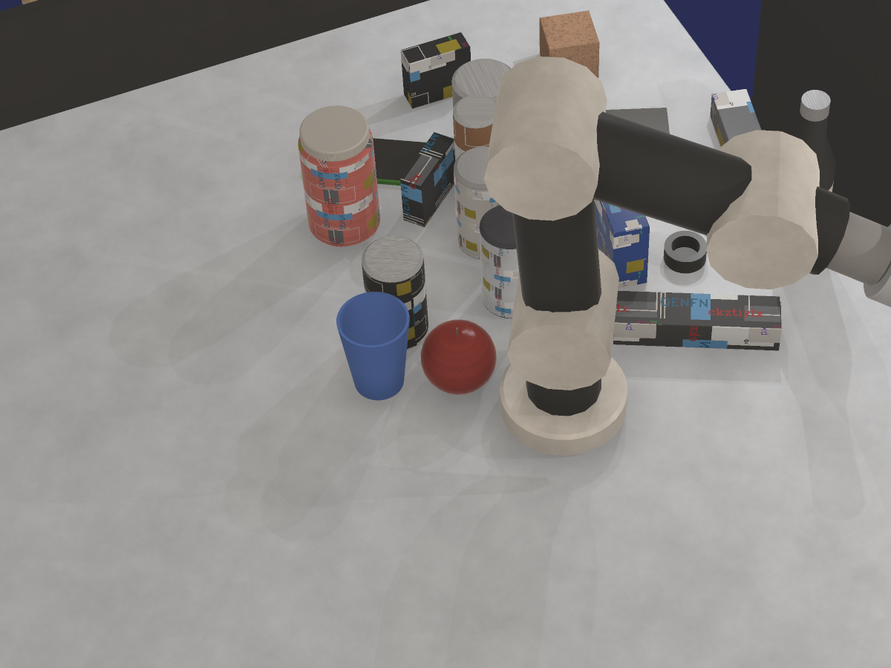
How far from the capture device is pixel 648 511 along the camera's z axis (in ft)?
6.98

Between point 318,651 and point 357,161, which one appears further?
point 357,161

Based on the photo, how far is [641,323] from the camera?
2242 millimetres

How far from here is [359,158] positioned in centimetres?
228.3

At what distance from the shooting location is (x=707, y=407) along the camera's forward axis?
221.2 cm

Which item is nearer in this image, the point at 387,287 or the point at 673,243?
the point at 387,287

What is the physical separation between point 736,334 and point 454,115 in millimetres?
399

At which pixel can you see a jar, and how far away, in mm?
(339, 176), 2287 mm

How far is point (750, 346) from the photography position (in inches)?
88.81

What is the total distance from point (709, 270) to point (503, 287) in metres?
0.25

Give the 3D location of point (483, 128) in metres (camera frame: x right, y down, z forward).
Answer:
(0.042, -0.228, 2.315)

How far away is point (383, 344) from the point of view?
2.15 metres

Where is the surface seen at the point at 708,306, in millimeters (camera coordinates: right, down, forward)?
(285, -29, 2253)

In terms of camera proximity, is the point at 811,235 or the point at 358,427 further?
the point at 358,427

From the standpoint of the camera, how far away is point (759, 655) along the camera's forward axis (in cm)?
201.5

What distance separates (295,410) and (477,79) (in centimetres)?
45.3

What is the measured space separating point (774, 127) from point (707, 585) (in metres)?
1.11

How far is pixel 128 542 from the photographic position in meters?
2.13
